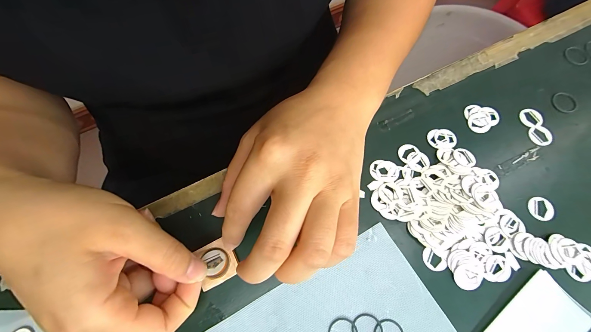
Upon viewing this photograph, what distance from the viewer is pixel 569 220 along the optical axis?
240mm

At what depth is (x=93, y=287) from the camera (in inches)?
4.80

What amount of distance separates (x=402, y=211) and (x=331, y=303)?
8.6cm

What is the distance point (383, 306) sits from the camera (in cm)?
17.6

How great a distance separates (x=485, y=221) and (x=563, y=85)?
160 millimetres

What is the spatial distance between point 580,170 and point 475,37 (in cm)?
57.0

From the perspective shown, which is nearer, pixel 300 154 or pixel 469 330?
pixel 300 154

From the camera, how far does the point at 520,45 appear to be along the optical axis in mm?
243

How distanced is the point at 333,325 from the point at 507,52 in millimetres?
292

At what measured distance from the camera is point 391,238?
190 millimetres

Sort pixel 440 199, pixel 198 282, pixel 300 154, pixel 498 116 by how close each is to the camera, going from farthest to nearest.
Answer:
pixel 498 116 → pixel 440 199 → pixel 198 282 → pixel 300 154

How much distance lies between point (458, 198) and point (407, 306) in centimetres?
8.8

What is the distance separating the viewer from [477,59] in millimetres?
238

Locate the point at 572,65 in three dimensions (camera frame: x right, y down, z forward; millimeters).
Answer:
(260, -95, 235)

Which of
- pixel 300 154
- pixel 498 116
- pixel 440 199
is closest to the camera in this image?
pixel 300 154

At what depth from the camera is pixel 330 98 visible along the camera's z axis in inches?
6.66

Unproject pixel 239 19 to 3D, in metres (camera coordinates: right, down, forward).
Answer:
(-0.043, -0.113, 0.191)

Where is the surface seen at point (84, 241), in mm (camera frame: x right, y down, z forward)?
(-107, 38, 126)

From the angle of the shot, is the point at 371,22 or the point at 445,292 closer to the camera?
the point at 445,292

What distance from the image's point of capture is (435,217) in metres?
0.19

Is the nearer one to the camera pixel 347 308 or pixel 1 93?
pixel 347 308

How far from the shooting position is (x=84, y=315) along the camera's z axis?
0.384 ft

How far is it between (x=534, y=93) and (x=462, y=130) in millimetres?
83
